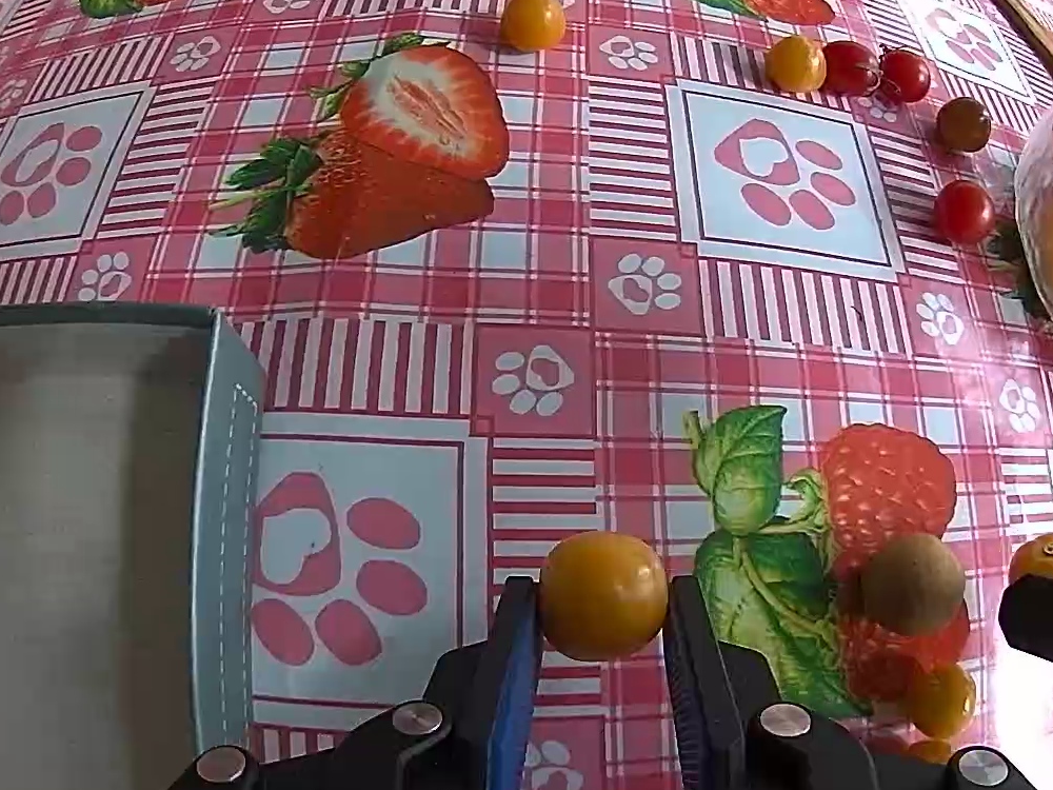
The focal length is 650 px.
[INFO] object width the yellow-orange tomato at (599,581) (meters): 0.022
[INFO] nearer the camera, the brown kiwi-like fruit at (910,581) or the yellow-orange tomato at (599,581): yellow-orange tomato
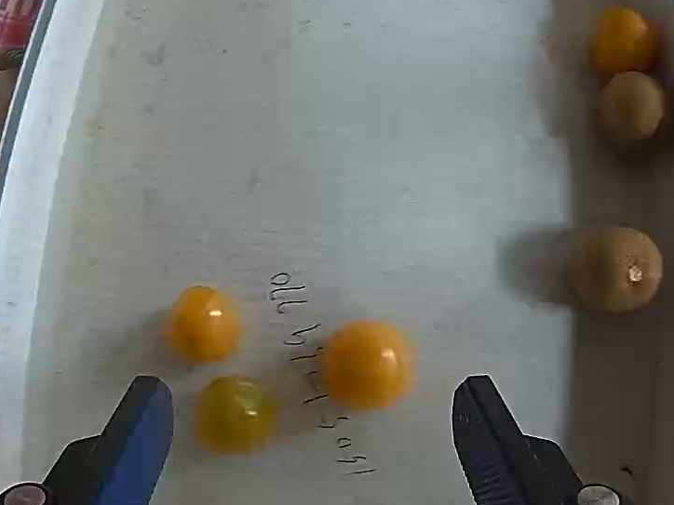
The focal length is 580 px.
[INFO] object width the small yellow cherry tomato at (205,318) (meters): 0.020
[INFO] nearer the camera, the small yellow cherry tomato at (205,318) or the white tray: small yellow cherry tomato
